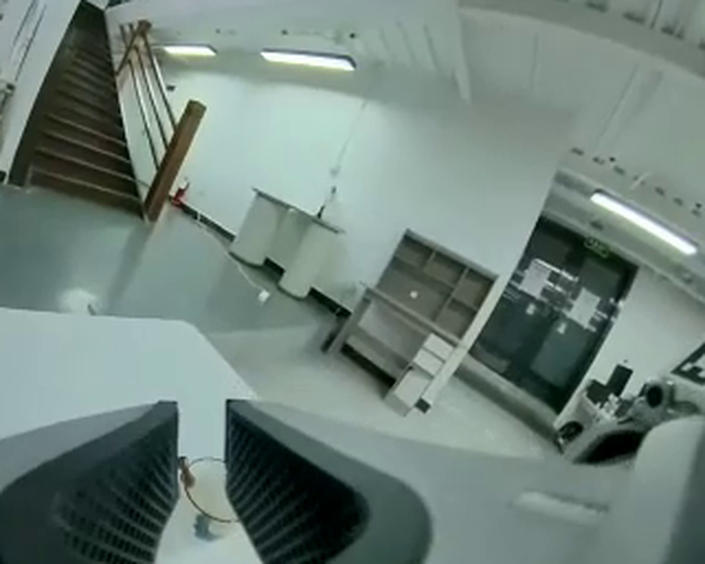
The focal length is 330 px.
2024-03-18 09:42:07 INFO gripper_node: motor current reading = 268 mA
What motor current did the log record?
The log recorded a motor current of 268 mA.
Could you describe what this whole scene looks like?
The view is tilted and shows a room with pale walls, a smooth floor and bright ceiling lights. There is a staircase with a wooden railing on the left, some furniture near the wall, and dark doors on the right. Two dark, ridged gripper fingers reach in from the bottom, over a white surface.
How far is the staircase seen at [86, 123] from me, looking through this camera (centimeters)? Round it. Write numbers in words.
two hundred fifty-five centimetres
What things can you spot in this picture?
I can see a staircase, a wooden railing, a desk with shelves, a table with rounded pale supports, dark doors, ceiling lights and two gripper fingers.
which of pixel [403, 345] and the point seen at [205, 492] does the camera see from farther away
pixel [403, 345]
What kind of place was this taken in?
Indoors, in a room with pale walls
Work out how far pixel [403, 345] is from the point seen at [205, 492]. [centimeters] Round it. Write numbers in words.
three hundred centimetres
